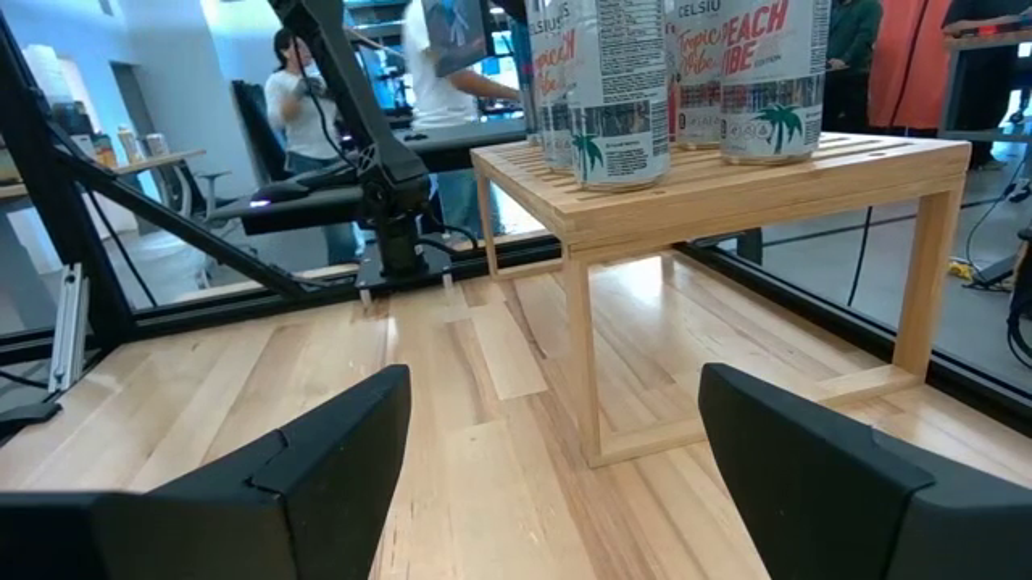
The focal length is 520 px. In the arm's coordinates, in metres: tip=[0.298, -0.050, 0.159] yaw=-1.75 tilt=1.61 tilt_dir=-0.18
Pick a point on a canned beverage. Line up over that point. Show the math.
Canned beverage: at (707, 26)
Where the gripper would land: below the image
Offset right in the image ≈ 0.139 m
Offset up in the image ≈ 0.308 m
Image right, in the arm's axes = (cos(yaw), sin(yaw)) = (cos(-1.75), sin(-1.75)) = (-0.178, -0.984)
Image up, in the arm's axes = (-sin(yaw), cos(yaw)) = (0.984, -0.178)
Move = offset right × image right + offset up × image up = 0.139 × (-0.178, -0.984) + 0.308 × (0.984, -0.178) = (0.278, -0.192) m
Goal = tip + move = (0.298, -0.050) + (0.278, -0.192) = (0.576, -0.242) m
Length of the move = √(0.278² + (-0.192)²) = 0.338 m
Lined up before moving (within 0.02 m)? 0.338 ≥ 0.02, so no
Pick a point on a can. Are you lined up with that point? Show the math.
Can: at (776, 29)
Where the gripper would land: below the image
Offset right in the image ≈ 0.146 m
Offset up in the image ≈ 0.217 m
Image right, in the arm's axes = (cos(yaw), sin(yaw)) = (cos(-1.75), sin(-1.75)) = (-0.178, -0.984)
Image up, in the arm's axes = (-sin(yaw), cos(yaw)) = (0.984, -0.178)
Move = offset right × image right + offset up × image up = 0.146 × (-0.178, -0.984) + 0.217 × (0.984, -0.178) = (0.188, -0.182) m
Goal = tip + move = (0.298, -0.050) + (0.188, -0.182) = (0.486, -0.232) m
Length of the move = √(0.188² + (-0.182)²) = 0.262 m
Lined up (within 0.02 m)? 0.262 ≥ 0.02, so no
